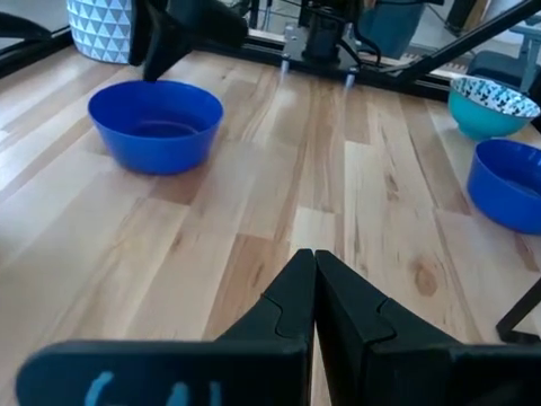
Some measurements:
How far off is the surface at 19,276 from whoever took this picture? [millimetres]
241 millimetres.
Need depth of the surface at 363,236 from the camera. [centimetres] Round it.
32 centimetres.
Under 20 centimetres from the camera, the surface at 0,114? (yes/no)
No.
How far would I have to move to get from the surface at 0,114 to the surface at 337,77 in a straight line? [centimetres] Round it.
45 centimetres.
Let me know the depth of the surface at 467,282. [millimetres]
290 millimetres.
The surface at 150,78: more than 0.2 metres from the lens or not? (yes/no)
Yes.
